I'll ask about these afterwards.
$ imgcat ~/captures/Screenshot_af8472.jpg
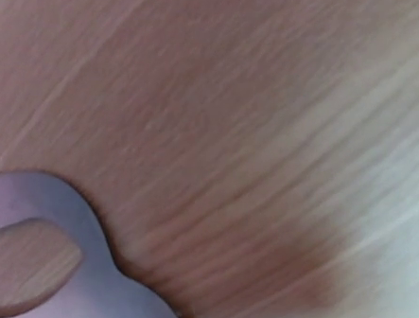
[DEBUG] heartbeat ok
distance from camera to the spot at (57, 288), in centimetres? 11.9 cm
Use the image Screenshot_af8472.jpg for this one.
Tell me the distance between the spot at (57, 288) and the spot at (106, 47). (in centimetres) 7.7 cm
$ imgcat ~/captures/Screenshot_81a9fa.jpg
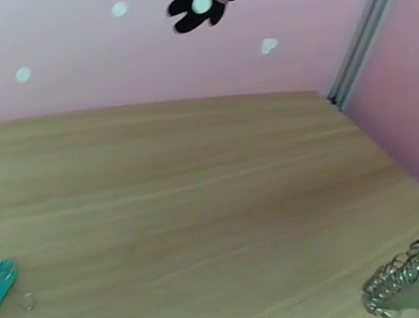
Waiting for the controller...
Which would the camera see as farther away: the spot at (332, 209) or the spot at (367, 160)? the spot at (367, 160)
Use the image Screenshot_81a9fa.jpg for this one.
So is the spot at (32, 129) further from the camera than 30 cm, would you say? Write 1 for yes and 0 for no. 1
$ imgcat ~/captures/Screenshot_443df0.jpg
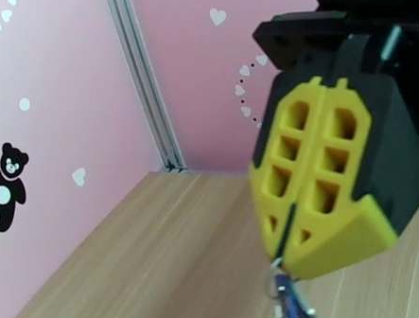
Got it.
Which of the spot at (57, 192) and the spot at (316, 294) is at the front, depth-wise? the spot at (316, 294)
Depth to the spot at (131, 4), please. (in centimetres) 81.6 cm
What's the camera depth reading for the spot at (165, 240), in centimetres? 67.8 cm
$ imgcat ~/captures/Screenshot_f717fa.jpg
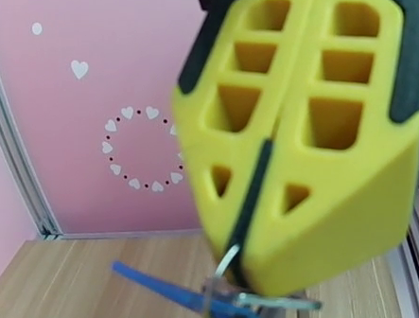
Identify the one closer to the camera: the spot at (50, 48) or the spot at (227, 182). the spot at (227, 182)
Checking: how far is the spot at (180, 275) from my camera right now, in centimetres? 59.0 cm
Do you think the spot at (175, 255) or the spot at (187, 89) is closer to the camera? the spot at (187, 89)
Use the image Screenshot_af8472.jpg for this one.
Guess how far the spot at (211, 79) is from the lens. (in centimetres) 9.6 cm
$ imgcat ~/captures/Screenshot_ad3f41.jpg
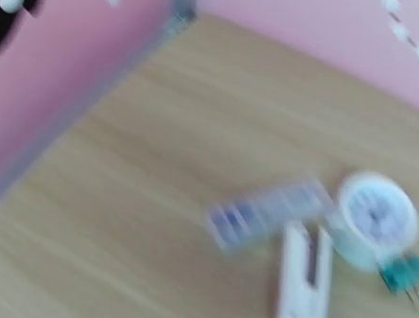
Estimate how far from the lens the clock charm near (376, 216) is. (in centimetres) 36.3 cm
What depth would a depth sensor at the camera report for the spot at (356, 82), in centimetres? 54.9 cm
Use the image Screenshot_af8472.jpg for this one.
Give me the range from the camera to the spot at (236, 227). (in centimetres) 10.2 cm
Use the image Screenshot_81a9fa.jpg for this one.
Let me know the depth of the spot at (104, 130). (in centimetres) 59.3 cm
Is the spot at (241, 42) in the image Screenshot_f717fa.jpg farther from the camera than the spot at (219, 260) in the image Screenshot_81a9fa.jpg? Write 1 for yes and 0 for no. 0
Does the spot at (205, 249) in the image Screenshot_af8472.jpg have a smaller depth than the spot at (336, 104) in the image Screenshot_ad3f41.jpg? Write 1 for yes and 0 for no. 1
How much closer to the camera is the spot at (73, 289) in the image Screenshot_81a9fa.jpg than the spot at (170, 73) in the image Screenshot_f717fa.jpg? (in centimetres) 27.2 cm
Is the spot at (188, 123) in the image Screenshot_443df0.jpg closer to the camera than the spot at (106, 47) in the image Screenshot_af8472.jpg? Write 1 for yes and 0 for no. 0
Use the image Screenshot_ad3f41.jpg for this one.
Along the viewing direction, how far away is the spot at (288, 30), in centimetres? 58.3 cm
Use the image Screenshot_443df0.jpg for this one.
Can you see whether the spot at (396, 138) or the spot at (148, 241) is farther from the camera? the spot at (148, 241)
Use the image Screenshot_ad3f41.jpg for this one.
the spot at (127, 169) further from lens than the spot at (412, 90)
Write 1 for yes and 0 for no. 0
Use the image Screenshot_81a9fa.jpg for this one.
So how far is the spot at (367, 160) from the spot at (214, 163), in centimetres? 29.9 cm
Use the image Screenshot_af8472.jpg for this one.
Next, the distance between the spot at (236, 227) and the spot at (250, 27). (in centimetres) 5.0 cm
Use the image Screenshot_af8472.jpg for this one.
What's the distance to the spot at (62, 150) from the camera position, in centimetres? 10.9 cm
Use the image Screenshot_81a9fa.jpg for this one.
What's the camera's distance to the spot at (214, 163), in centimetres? 59.1 cm
